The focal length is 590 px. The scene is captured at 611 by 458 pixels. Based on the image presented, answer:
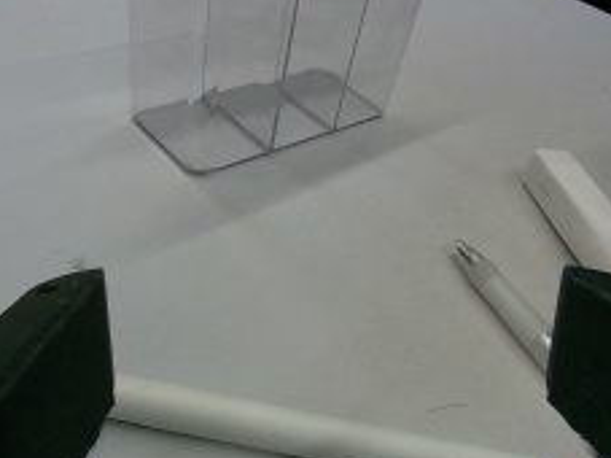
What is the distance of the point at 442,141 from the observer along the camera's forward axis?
321mm

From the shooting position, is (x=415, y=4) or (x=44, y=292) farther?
(x=415, y=4)

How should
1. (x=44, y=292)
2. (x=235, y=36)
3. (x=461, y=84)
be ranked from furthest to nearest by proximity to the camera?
(x=461, y=84) → (x=235, y=36) → (x=44, y=292)

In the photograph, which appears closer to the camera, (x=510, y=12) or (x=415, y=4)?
(x=415, y=4)

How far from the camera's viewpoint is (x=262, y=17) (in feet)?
0.77

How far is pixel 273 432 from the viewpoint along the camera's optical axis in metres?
0.16

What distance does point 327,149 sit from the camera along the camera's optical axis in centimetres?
29.4

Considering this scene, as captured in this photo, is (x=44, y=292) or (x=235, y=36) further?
(x=235, y=36)

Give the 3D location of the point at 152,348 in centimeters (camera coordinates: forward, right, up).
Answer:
(18.5, -5.0, -3.9)

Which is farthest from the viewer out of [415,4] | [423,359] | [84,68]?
[84,68]

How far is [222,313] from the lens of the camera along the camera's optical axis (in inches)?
7.95

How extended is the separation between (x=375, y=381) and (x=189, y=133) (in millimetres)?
134

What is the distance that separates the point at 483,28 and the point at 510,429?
0.36 metres

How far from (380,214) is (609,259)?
93mm

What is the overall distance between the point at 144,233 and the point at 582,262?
0.598 feet

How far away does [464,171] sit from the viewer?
0.992ft

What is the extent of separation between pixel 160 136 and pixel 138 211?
0.162 feet

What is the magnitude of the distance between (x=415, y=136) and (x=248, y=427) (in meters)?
0.20

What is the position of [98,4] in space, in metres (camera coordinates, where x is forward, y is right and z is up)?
(0.378, -0.134, 0.144)

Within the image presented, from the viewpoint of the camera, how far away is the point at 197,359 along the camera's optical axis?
7.31 inches

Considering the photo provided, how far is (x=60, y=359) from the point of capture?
0.07 meters

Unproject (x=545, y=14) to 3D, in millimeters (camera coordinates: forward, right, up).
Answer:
(523, 207, 185)

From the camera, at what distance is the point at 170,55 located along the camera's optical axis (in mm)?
245
